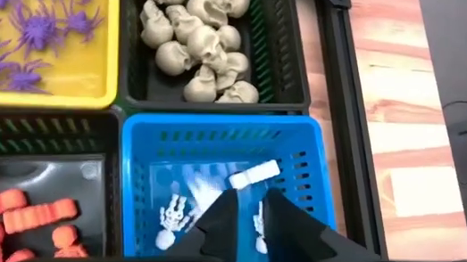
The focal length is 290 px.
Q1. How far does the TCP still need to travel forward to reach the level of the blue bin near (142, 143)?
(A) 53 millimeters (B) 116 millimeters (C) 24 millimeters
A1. A

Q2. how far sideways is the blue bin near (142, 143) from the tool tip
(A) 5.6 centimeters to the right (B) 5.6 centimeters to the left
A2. B

